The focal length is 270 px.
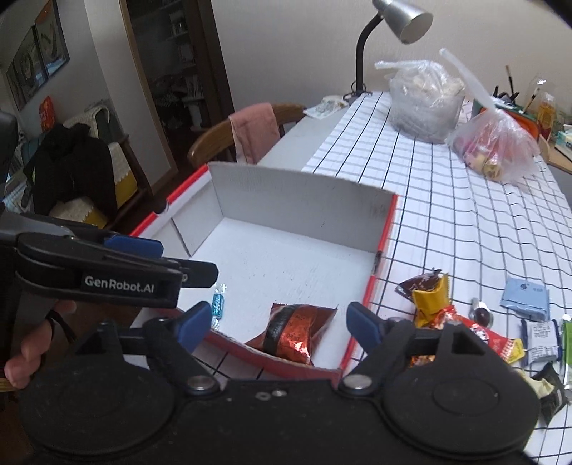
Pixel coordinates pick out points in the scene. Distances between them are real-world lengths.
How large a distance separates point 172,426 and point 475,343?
0.298 ft

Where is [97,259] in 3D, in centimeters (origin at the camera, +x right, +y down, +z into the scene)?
(-8.2, 0.7, 9.9)

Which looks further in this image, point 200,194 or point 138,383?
point 200,194

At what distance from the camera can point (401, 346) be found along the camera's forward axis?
72mm

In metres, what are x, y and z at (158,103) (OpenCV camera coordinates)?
(-1.541, -1.759, 2.767)

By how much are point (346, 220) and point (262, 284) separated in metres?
0.139

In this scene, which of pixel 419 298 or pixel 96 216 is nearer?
pixel 419 298

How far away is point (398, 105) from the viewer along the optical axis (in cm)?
58.2

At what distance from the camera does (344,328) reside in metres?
0.291

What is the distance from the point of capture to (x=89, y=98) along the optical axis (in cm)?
141.0

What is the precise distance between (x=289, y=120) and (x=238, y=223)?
54.4cm

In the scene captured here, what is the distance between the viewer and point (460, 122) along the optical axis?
0.575m

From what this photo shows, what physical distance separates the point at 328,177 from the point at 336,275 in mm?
126

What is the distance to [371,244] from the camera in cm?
34.9

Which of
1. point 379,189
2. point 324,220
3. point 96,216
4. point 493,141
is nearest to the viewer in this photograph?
point 379,189

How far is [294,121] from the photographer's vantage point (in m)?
0.834

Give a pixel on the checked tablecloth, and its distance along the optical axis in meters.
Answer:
(446, 200), 0.417 meters

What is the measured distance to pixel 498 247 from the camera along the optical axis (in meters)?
0.326

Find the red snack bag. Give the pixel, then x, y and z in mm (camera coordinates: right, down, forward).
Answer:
[294, 332], at (13, 82, 237)
